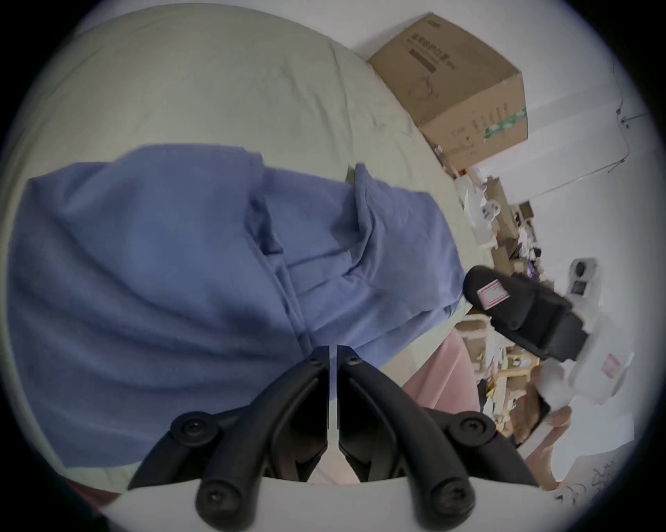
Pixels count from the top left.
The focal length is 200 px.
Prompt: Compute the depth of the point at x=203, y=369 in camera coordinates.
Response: I'd say 3.2in.

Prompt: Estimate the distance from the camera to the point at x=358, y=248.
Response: About 6.2in from the camera.

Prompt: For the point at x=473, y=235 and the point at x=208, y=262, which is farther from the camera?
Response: Farther: the point at x=473, y=235

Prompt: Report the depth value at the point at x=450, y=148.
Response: The depth is 26.4in.

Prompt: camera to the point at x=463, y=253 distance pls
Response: Estimated at 16.5in.

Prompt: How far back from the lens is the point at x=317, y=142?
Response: It's roughly 7.0in from the lens.

